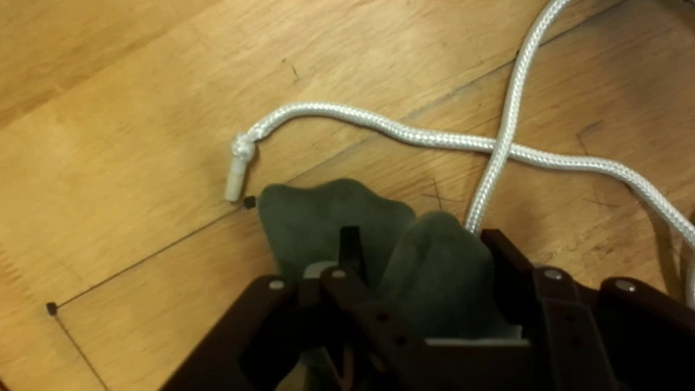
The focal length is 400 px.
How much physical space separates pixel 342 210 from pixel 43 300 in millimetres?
139

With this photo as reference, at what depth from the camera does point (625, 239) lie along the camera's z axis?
171 millimetres

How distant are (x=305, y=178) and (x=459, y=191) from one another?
6.6 cm

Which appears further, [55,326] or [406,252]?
[55,326]

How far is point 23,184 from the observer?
0.170m

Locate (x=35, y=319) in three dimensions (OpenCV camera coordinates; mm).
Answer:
(-140, 54, 178)

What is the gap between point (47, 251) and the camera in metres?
0.174

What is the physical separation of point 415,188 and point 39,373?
0.618ft

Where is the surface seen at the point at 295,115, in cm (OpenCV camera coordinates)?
(-2.2, -3.4, 16.4)

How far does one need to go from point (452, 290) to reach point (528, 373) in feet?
0.208

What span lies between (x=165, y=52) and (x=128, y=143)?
0.134ft

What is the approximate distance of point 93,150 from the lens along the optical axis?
0.168 metres

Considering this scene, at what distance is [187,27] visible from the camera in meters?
0.161

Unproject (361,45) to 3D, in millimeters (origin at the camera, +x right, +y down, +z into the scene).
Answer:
(5, -62, 162)

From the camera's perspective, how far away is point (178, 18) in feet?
0.528

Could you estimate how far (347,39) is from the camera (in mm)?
162

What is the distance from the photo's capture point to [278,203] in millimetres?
164

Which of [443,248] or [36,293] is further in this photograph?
[36,293]

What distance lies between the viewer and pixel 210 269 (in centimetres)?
17.4

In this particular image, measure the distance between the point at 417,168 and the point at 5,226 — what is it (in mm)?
179
